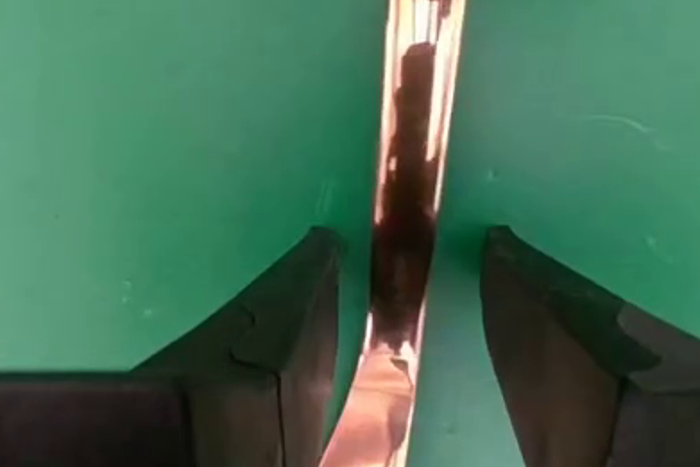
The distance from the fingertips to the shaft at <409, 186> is 15 mm.
